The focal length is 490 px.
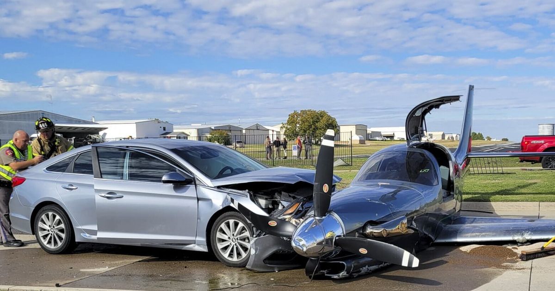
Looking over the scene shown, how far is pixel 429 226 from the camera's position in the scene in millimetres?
7094

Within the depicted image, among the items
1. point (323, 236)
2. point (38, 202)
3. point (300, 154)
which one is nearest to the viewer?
point (323, 236)

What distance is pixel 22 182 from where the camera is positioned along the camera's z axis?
8.11 metres

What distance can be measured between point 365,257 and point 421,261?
1.23m

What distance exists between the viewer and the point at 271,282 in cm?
579

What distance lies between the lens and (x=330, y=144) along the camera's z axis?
17.9ft

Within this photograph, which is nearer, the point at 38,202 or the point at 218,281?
the point at 218,281

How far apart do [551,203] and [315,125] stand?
5914 centimetres

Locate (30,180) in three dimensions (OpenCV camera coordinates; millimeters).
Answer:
(-4088, 577, 8039)

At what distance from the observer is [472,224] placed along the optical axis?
752cm

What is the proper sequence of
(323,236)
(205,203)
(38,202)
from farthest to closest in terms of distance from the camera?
(38,202) → (205,203) → (323,236)

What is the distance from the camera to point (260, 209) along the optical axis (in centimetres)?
627

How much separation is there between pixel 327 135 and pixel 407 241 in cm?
204

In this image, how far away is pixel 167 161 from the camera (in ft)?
23.5

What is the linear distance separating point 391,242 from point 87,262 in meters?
4.49

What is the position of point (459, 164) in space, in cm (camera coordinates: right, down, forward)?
(358, 37, 956)

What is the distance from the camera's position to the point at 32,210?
7.86 meters

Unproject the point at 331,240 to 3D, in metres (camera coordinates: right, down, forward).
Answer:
(0.59, 1.04, 5.29)

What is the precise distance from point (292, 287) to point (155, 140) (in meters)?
3.84

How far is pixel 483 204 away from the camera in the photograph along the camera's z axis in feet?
36.0

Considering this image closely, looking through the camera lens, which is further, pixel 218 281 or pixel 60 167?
pixel 60 167

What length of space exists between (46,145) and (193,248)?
14.1 feet
